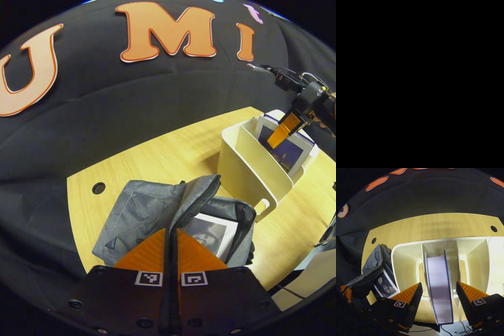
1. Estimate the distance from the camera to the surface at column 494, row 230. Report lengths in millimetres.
254
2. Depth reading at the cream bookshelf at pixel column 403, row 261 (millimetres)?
250
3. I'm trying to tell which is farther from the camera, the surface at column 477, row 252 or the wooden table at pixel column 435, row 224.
wooden table at pixel column 435, row 224
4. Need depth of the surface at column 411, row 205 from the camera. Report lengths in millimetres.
330
